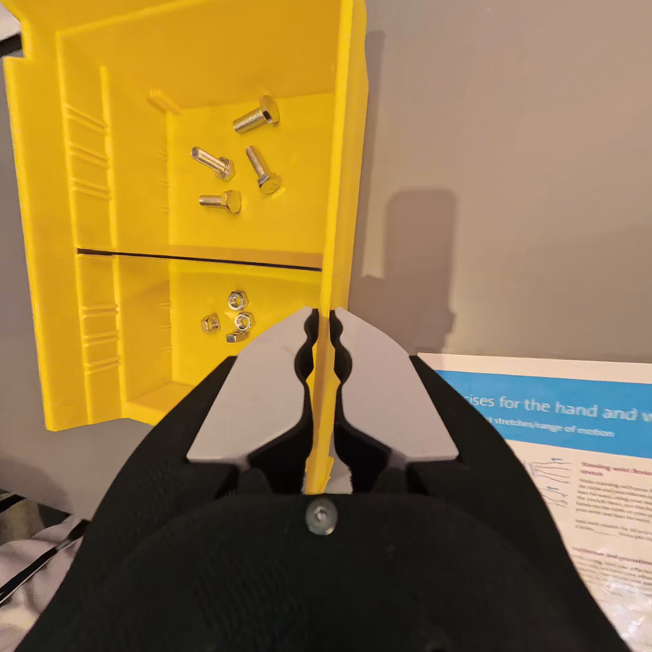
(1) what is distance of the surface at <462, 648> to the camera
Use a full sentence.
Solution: The surface at <462, 648> lies at roughly 3.7 cm from the camera.
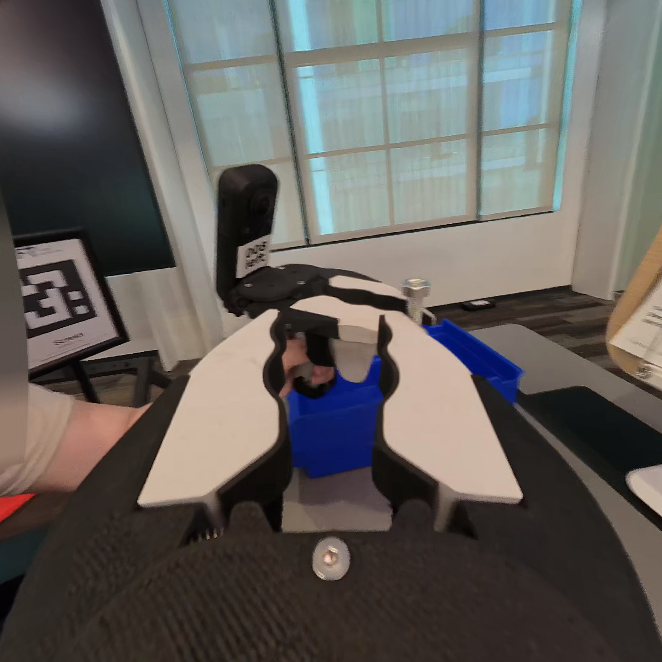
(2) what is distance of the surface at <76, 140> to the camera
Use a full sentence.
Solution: The surface at <76, 140> lies at roughly 118.5 cm from the camera.
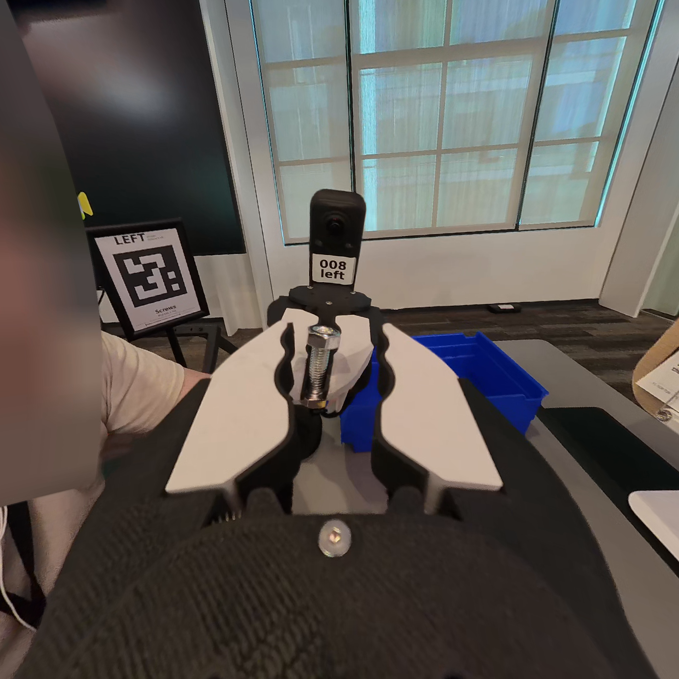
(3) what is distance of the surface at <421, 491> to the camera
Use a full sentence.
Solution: The surface at <421, 491> lies at roughly 6.6 cm from the camera.
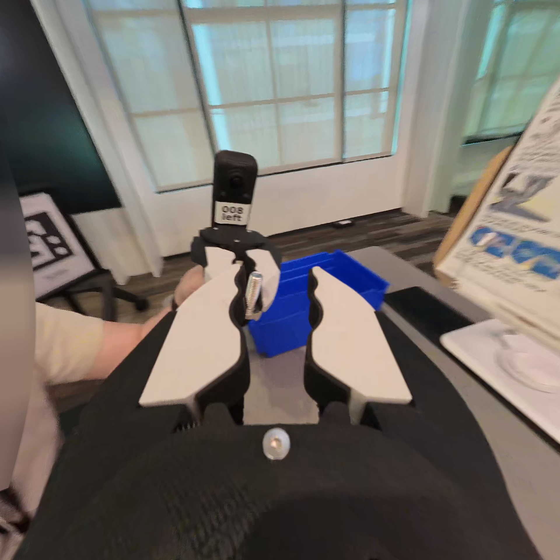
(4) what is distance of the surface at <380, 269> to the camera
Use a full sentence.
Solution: The surface at <380, 269> lies at roughly 72.7 cm from the camera.
